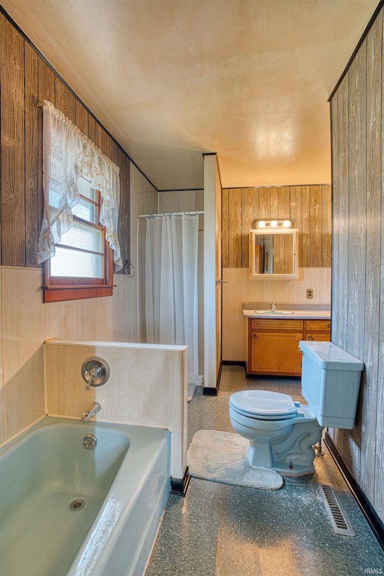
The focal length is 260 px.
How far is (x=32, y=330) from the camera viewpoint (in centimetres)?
145

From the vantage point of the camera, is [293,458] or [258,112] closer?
[293,458]

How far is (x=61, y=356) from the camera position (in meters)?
1.54

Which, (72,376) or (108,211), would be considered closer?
(72,376)

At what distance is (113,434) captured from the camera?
144 centimetres

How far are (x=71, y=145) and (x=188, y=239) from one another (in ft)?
4.78

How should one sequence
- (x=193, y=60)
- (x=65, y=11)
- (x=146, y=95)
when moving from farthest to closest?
1. (x=146, y=95)
2. (x=193, y=60)
3. (x=65, y=11)

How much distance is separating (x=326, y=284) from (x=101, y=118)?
3234mm

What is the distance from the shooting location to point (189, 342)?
2920 mm

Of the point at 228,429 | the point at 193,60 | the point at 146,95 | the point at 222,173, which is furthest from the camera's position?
the point at 222,173

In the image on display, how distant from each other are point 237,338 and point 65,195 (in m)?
2.95

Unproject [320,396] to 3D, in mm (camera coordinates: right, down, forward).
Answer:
(726, 614, 1492)

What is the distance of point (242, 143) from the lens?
8.20 feet

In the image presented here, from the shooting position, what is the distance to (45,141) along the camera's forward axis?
58.2 inches

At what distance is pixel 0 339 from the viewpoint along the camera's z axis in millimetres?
1247

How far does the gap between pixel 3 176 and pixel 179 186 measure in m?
2.60

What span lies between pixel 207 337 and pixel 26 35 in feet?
8.31

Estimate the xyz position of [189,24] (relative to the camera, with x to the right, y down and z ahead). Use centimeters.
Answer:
(-1, -132, 132)

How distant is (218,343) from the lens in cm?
321

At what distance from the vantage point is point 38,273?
1486mm

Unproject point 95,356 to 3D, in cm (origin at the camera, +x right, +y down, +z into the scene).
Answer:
(-56, 40, 152)

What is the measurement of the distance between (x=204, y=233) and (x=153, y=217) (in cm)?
63

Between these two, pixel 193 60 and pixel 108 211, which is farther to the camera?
pixel 108 211
